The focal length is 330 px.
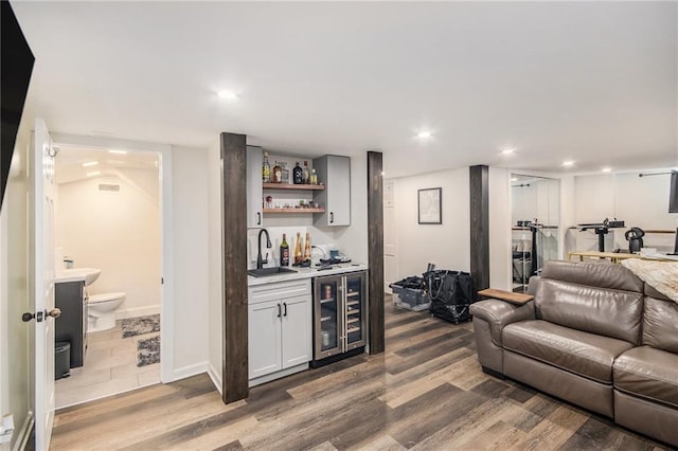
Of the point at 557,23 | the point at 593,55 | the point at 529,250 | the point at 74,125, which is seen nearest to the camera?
the point at 557,23

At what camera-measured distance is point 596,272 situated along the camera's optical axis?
3039 mm

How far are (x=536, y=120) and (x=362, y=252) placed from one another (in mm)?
2079

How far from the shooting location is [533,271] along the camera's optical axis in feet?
18.9

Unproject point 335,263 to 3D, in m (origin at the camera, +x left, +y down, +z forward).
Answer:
(0.04, 0.43, 3.79)

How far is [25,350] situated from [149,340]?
1816mm

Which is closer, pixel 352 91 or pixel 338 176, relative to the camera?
pixel 352 91

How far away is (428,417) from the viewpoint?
2.52 m

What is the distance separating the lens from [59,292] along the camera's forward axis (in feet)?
11.2

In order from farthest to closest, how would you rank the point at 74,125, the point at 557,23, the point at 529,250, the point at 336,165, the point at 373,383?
the point at 529,250 > the point at 336,165 > the point at 373,383 > the point at 74,125 > the point at 557,23

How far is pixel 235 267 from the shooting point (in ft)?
9.18

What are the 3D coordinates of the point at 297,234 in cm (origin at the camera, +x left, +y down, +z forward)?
(49, 10, 389)

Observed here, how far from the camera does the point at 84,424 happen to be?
2.51 m

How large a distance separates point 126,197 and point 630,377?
6112 mm

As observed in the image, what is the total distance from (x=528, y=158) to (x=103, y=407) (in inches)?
203

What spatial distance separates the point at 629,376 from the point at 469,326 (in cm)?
236

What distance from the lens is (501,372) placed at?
305cm

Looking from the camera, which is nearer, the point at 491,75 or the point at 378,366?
the point at 491,75

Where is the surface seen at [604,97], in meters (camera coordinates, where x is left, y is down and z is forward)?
(-1.66, -0.80, 2.10)

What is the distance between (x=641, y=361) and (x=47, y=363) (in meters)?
3.96

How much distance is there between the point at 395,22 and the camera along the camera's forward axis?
1.25 metres

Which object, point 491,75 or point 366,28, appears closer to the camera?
point 366,28

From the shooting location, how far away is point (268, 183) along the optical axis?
346 cm
